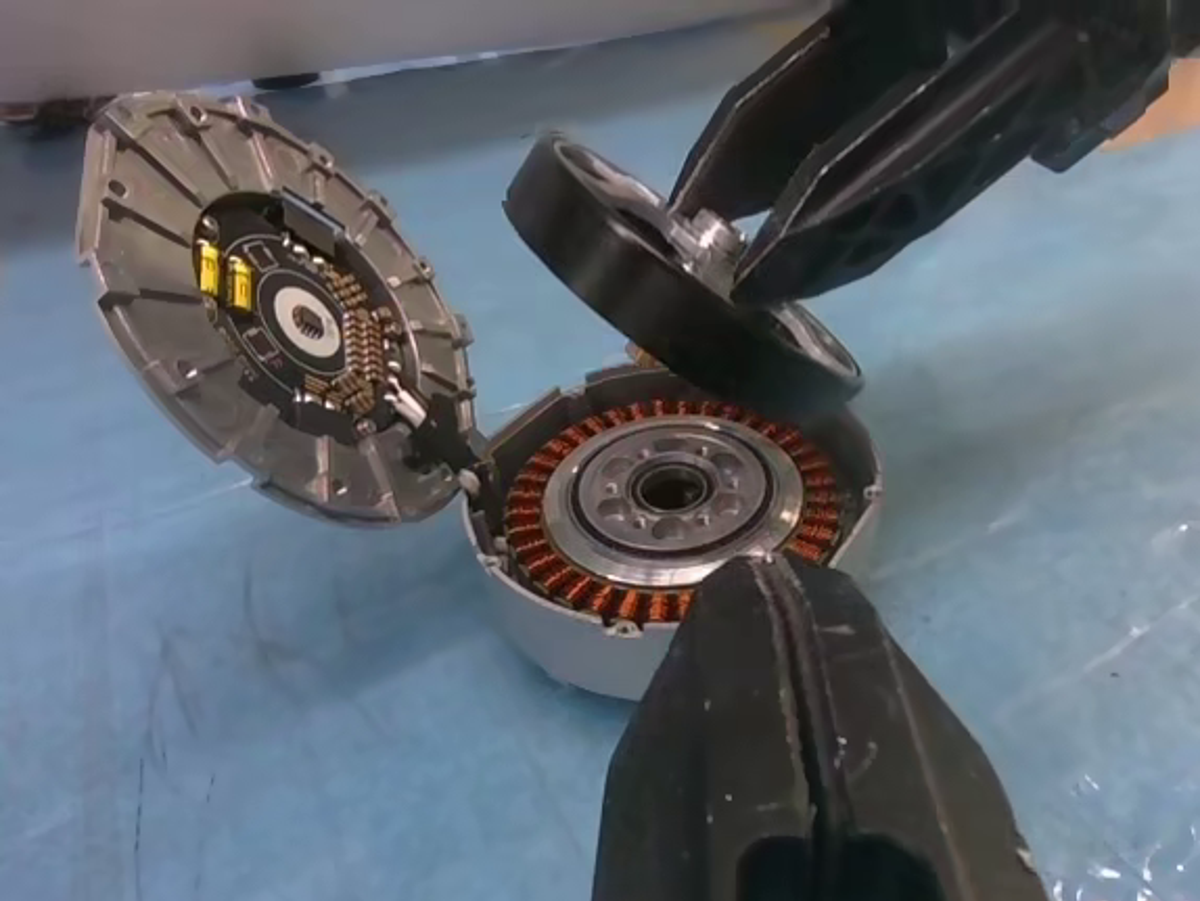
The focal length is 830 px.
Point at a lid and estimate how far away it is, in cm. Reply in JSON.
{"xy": [266, 302], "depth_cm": 16.1}
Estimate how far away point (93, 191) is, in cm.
13.2
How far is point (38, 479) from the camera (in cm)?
25.5
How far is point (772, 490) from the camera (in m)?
0.19
